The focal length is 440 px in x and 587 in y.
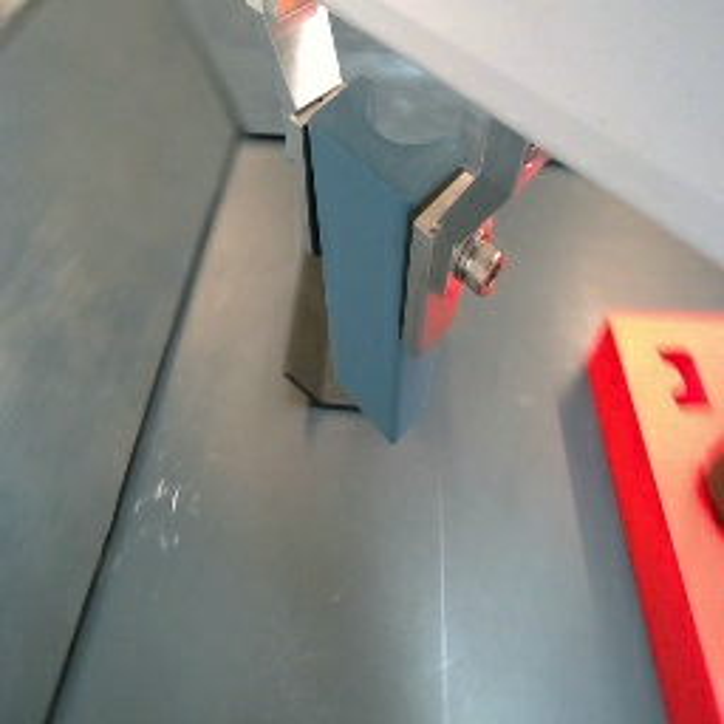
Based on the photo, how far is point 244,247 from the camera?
0.474 m

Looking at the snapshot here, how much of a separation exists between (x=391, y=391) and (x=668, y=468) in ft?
0.810

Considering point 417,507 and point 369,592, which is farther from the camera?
point 417,507

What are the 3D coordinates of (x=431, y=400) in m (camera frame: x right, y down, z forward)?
(0.068, 0.025, 0.386)

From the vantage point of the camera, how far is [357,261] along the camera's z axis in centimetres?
13.6

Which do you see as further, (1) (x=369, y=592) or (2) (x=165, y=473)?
(2) (x=165, y=473)

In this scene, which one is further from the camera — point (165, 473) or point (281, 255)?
point (281, 255)

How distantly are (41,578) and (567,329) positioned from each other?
45.1 cm

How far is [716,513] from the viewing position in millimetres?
286

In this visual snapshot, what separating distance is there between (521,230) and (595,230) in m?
0.081

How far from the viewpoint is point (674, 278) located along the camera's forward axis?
0.448 m

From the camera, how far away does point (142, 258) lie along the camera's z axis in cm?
41.1

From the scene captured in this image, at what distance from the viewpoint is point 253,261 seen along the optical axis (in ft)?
1.524

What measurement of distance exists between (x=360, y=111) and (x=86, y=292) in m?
0.331

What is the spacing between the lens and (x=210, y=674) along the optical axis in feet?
0.958

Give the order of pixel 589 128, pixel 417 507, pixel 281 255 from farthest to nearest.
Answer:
pixel 281 255 → pixel 417 507 → pixel 589 128

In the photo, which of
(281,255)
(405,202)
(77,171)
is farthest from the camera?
(281,255)

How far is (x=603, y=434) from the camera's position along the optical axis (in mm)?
366

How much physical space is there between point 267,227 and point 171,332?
139mm

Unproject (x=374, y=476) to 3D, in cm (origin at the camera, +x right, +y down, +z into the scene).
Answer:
(1.7, 6.9, 35.5)

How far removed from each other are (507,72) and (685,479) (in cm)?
31.6

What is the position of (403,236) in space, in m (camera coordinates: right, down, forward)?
(0.013, -0.025, 0.115)

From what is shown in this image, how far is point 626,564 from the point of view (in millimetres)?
321
